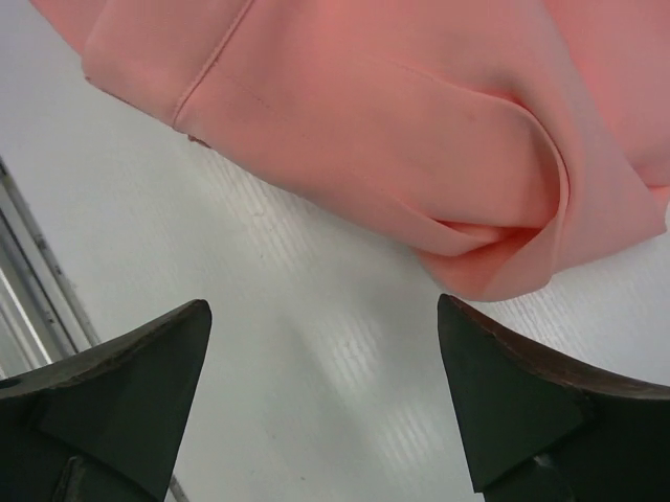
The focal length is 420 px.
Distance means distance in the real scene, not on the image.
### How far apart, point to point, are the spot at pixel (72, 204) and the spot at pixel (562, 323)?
301 mm

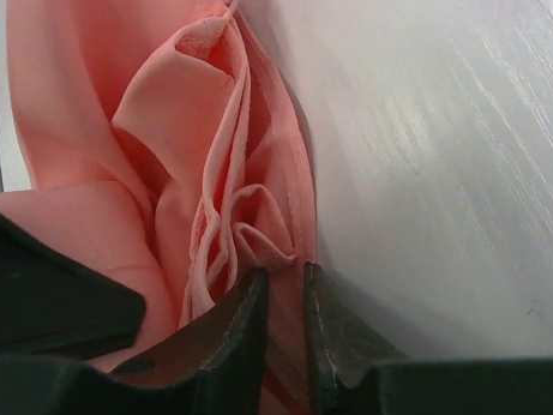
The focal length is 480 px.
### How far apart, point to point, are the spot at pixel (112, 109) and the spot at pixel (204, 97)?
44 mm

